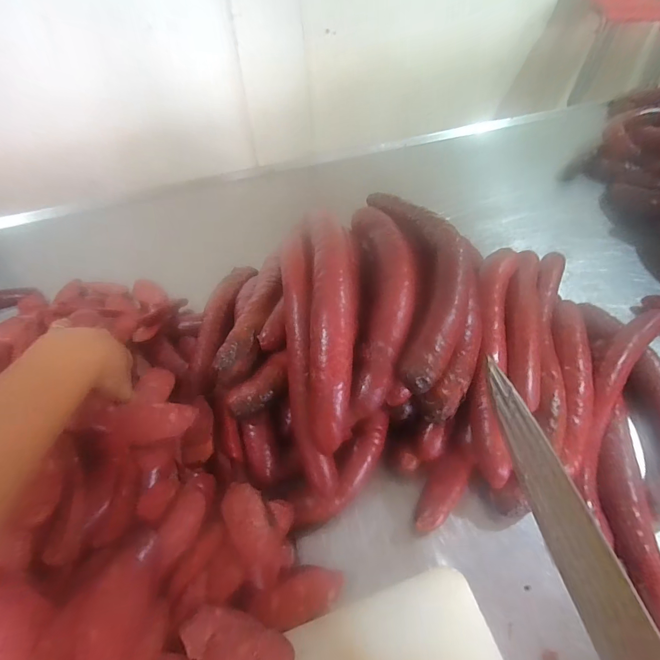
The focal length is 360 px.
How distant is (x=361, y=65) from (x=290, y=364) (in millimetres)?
2272

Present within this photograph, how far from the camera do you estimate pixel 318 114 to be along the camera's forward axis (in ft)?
6.796

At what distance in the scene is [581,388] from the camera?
39.7 cm

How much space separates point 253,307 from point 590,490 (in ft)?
1.299

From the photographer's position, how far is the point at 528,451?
24.3 centimetres

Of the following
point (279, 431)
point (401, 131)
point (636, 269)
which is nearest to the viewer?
point (279, 431)

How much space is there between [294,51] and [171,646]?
225.7 cm

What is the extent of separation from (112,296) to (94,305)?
40 millimetres

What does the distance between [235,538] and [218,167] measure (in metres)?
2.327

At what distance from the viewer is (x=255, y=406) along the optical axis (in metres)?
0.344

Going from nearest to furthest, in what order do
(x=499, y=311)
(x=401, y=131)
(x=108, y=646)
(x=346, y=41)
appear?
1. (x=108, y=646)
2. (x=499, y=311)
3. (x=346, y=41)
4. (x=401, y=131)

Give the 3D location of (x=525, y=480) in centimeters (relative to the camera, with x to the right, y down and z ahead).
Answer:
(13.2, 10.2, 24.6)

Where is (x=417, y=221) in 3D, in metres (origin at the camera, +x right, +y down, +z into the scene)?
(0.100, -0.124, 0.416)

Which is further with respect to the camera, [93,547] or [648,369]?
[648,369]

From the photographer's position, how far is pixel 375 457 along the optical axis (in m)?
0.385

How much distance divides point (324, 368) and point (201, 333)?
8.58 inches

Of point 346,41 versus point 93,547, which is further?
point 346,41

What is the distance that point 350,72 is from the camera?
6.590 feet

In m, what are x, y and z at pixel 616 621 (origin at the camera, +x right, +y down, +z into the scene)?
(0.167, 0.170, 0.212)

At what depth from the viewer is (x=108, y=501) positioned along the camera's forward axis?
0.293 m

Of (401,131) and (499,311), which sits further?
(401,131)

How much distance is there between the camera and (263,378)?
34.9 cm

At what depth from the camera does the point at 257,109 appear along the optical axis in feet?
6.538
